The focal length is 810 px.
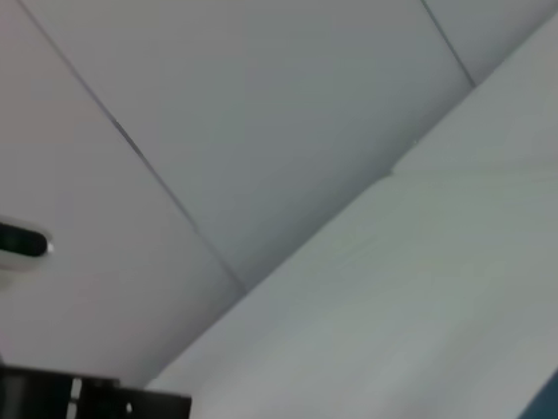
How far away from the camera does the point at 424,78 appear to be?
1.015 meters

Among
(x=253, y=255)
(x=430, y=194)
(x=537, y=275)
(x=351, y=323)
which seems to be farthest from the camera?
(x=253, y=255)

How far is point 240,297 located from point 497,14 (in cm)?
49.8

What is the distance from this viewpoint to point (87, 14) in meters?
0.877

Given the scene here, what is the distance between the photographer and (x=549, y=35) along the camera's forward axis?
99.4 centimetres

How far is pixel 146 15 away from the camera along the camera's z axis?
2.946 ft

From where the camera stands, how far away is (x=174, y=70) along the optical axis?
0.911 meters

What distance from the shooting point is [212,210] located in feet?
3.053

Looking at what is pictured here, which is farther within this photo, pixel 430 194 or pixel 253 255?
pixel 253 255

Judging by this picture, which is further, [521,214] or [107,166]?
[107,166]

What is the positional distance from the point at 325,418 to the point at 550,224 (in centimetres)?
21.3

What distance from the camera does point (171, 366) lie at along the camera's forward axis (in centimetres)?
84.0

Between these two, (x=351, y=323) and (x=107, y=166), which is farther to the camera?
(x=107, y=166)

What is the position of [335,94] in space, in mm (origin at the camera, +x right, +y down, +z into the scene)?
(68, -139, 975)

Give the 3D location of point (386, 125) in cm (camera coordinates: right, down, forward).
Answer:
(13.3, -10.5, 99.9)

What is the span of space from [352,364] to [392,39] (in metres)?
0.530

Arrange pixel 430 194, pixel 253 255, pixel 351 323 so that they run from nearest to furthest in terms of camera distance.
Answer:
pixel 351 323 < pixel 430 194 < pixel 253 255

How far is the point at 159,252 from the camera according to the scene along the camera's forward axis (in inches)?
35.82

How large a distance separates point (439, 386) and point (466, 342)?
40 millimetres

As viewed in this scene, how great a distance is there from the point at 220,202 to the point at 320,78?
0.632ft

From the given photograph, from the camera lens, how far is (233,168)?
93.7cm

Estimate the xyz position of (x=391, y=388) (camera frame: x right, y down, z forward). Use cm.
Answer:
(7.3, 11.7, 52.3)

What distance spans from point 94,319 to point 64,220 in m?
0.109
